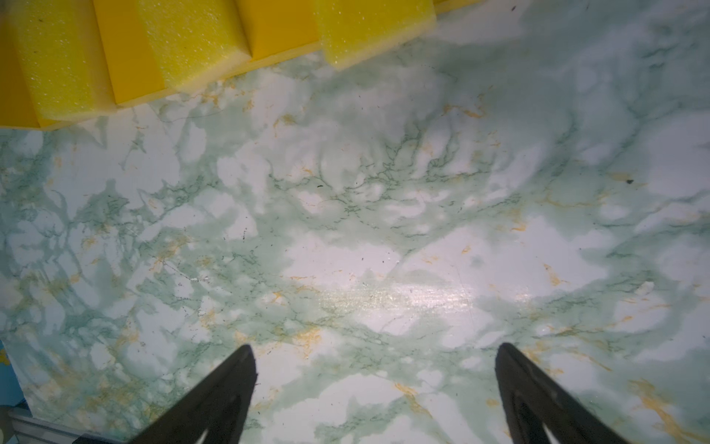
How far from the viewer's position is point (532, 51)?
15.6 centimetres

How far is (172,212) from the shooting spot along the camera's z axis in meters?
0.252

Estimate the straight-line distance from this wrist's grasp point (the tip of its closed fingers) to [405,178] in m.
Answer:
0.125

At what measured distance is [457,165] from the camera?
7.03 inches

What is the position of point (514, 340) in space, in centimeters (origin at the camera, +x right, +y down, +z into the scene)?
(11.3, 8.8, 19.1)

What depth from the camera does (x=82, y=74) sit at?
0.694 feet

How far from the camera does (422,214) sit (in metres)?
0.191

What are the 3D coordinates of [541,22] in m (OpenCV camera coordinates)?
(0.107, -0.112, 0.153)

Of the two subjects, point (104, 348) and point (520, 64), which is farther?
point (104, 348)

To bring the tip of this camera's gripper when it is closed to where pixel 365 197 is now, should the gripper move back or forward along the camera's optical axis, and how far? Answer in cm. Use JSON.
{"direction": "forward", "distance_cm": 10.4}

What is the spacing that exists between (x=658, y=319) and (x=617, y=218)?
7.1cm

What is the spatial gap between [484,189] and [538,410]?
13.3 centimetres

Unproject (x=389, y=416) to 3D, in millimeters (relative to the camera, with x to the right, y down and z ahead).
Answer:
(21, 174, 232)

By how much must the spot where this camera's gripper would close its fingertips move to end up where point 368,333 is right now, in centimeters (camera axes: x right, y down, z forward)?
(0.1, 4.6, 12.7)

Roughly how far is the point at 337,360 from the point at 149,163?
25.9cm

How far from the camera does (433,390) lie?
0.709 ft

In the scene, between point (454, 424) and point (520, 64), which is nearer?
point (520, 64)

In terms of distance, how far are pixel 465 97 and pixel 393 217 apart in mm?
93

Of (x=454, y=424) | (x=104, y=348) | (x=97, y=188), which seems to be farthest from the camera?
(x=104, y=348)

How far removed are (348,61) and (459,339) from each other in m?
0.210

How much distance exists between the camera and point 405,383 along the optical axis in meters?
0.221

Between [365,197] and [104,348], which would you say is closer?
[365,197]

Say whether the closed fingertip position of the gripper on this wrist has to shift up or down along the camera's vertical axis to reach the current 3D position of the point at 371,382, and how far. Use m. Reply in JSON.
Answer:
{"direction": "down", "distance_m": 0.092}

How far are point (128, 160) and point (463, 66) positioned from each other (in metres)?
0.323

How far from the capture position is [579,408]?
63 mm

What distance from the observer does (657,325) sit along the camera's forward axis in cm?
16.6

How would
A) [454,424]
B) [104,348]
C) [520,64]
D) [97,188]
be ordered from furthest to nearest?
[104,348], [97,188], [454,424], [520,64]
